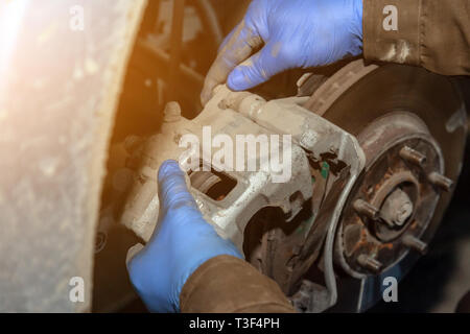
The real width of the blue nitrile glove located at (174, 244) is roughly 4.6 inches.
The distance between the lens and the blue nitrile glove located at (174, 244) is 28.7 inches.
